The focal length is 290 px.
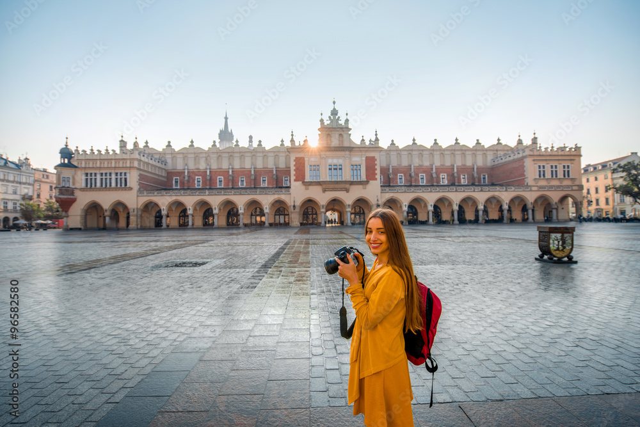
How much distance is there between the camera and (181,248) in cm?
1388

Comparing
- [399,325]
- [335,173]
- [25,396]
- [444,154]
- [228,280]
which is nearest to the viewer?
[399,325]

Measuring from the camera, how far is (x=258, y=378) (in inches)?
109

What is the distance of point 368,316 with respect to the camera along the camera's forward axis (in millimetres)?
1664

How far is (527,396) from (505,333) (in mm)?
1449

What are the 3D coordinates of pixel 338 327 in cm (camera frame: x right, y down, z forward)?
(27, 165, 421)

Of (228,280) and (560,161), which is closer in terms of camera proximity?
(228,280)

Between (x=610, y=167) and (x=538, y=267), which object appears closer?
(x=538, y=267)

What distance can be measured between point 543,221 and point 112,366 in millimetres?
47086

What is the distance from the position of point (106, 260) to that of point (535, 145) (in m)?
48.4

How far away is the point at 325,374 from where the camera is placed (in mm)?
2855

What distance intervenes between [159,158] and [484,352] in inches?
1860

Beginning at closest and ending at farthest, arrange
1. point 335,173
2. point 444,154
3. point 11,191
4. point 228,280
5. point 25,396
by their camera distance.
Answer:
1. point 25,396
2. point 228,280
3. point 335,173
4. point 444,154
5. point 11,191

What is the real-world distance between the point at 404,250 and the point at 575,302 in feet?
16.6

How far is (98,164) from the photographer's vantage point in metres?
36.6

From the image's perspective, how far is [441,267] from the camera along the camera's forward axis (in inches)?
322

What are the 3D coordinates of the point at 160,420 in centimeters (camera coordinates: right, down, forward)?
(-120, 156, 219)

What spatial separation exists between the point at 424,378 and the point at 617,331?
3.02 metres

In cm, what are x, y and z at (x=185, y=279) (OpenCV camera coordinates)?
(-328, 161, 709)

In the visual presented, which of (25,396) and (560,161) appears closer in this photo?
(25,396)

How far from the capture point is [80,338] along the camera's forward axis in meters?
3.76

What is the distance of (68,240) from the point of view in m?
19.9

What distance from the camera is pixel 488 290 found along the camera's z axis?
573 cm
